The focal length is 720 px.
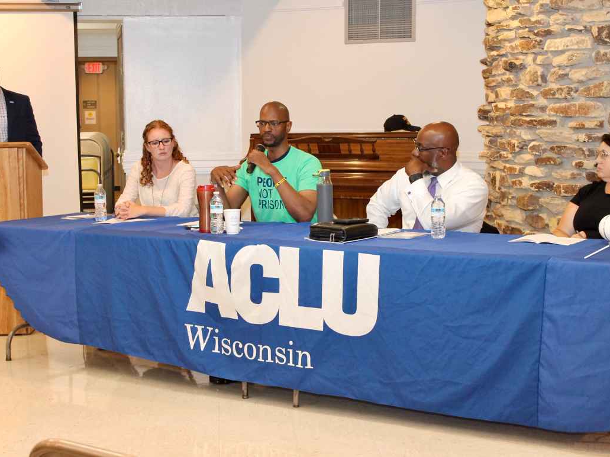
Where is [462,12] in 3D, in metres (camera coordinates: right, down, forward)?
(1.30, -1.78, 5.97)

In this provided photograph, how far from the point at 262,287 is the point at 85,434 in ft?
2.81

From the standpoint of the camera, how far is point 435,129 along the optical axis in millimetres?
3351

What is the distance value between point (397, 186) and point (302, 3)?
133 inches

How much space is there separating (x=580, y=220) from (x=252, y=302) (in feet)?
5.32

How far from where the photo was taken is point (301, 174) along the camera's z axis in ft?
12.3

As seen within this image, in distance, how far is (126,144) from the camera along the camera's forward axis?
21.5 ft

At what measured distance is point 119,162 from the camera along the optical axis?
22.1ft

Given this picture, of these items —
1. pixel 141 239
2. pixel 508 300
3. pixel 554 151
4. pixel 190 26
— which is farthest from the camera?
pixel 190 26

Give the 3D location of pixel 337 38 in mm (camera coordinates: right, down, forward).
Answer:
(285, -1663, 6341)

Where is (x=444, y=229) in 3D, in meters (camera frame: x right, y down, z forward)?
(0.57, 0.00, 2.96)

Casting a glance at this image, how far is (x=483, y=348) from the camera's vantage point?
2.49m

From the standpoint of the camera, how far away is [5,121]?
4.97 m

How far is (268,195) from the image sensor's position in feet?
12.5

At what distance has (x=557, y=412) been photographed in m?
2.40

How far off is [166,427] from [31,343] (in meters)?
1.53

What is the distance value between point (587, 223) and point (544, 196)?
1161 mm

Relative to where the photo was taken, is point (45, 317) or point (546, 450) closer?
point (546, 450)

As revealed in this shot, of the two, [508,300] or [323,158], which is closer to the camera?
[508,300]

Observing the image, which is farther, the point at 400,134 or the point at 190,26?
the point at 190,26

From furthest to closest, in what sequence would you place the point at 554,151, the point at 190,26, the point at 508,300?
the point at 190,26 > the point at 554,151 > the point at 508,300

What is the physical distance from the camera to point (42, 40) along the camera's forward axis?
613 centimetres

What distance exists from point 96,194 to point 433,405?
2.03 meters
